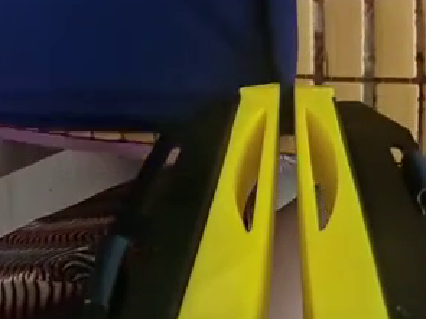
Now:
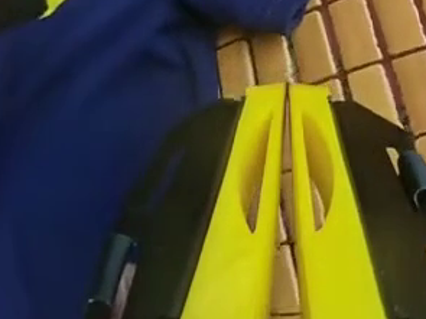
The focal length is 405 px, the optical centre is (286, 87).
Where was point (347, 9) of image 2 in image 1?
out of view
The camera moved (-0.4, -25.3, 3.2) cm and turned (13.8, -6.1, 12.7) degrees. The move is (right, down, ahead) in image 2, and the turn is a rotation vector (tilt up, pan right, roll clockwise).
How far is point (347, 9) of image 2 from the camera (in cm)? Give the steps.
In image 1: out of view, so can't triangulate
Depth by eye ~ 22.6 cm
